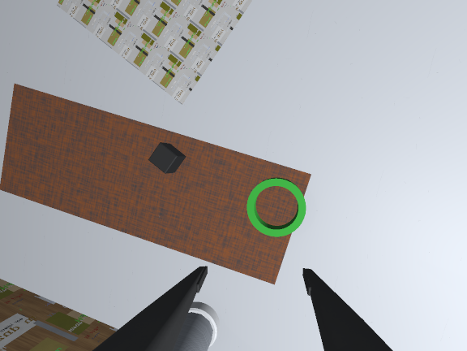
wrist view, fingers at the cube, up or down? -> up
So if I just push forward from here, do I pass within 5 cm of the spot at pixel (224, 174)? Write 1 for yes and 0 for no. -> 0
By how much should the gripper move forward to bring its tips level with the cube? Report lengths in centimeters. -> 25.6 cm
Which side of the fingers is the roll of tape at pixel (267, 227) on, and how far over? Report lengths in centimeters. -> right: 1.0 cm
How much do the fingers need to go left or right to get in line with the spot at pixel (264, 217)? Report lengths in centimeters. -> right: 0.4 cm
